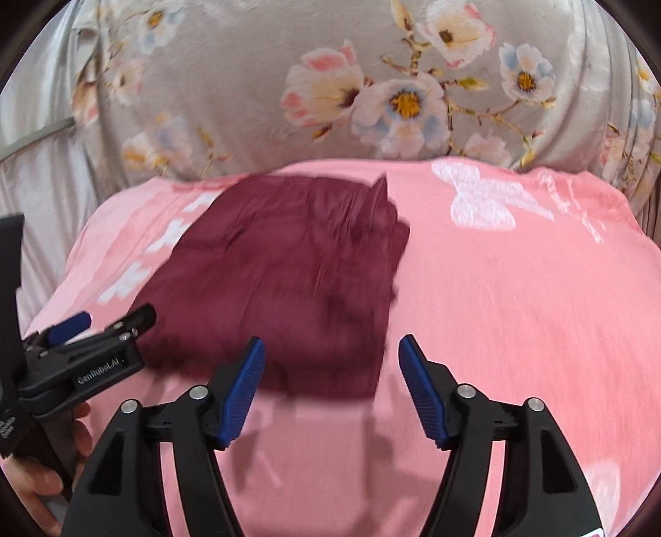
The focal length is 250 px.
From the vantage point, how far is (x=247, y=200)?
10.98 inches

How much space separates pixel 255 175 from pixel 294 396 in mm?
288

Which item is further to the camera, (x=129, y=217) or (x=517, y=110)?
(x=129, y=217)

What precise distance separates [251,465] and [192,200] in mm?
604

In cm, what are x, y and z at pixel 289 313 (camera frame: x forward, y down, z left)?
(14.3, 2.1, 2.4)

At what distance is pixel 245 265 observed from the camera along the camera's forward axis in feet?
0.583

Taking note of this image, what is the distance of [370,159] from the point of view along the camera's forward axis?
0.546 meters

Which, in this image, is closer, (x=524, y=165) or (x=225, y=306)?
(x=225, y=306)

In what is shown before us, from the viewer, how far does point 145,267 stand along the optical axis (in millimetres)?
370

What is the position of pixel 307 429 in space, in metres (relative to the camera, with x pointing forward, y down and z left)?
(0.143, 0.098, 0.016)

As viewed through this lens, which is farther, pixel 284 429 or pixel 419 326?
pixel 419 326

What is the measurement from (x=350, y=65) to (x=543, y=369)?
545 mm

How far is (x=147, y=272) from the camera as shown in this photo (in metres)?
0.355

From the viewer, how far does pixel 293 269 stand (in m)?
0.168

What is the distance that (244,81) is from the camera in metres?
0.393

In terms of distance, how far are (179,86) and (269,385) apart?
0.643m

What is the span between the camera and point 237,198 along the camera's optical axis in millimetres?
290
